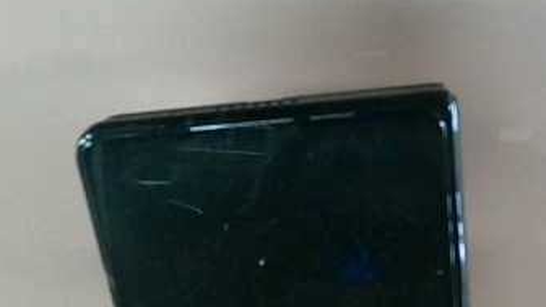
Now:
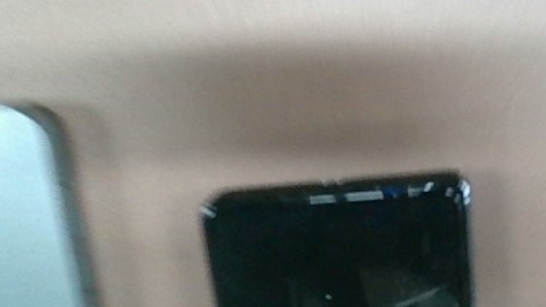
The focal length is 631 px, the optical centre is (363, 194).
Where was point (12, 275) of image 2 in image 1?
out of view
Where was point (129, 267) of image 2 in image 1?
out of view
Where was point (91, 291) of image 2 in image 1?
out of view
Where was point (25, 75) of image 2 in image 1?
out of view
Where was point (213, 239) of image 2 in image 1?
moved
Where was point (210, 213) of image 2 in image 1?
moved
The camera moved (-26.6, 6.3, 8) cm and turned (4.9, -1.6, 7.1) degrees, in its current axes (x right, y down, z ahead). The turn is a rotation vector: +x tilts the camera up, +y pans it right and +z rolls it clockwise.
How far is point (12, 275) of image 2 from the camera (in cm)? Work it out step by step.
Same point in image 1: out of view, so can't triangulate
Depth ≈ 16.9 cm
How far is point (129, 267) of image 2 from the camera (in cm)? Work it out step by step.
Same point in image 1: out of view, so can't triangulate
Depth ≈ 17.5 cm
